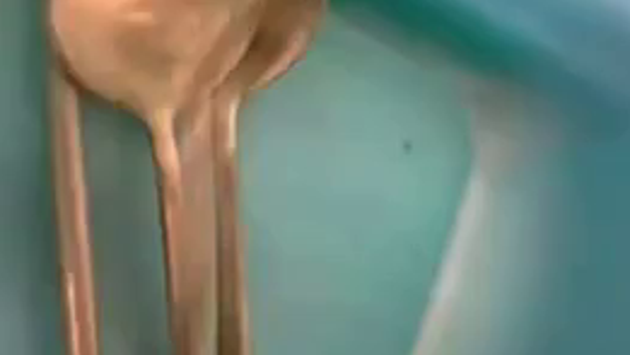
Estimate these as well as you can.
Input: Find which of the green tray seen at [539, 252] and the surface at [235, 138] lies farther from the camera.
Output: Farther: the green tray seen at [539, 252]
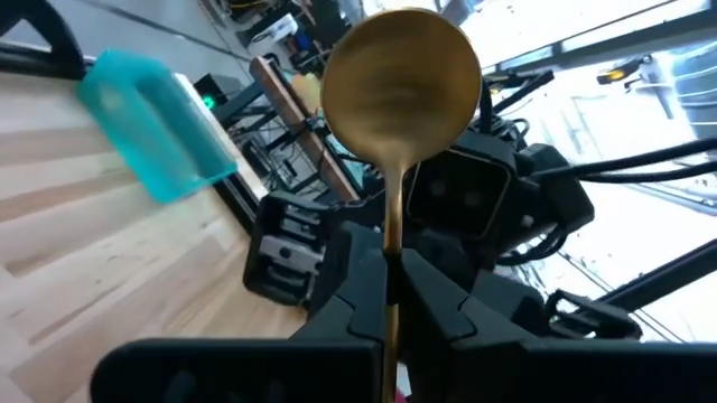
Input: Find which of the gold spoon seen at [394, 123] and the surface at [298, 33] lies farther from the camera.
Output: Farther: the surface at [298, 33]
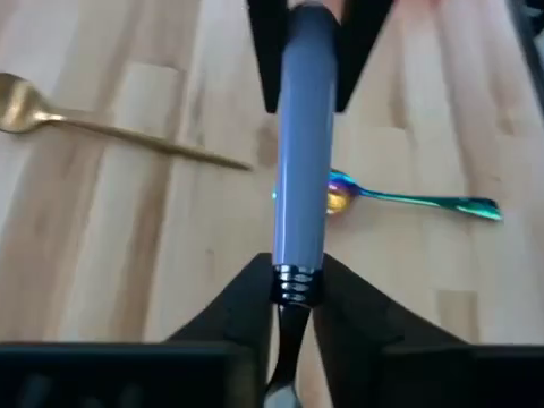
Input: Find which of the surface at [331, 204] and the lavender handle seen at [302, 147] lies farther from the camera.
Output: Farther: the surface at [331, 204]
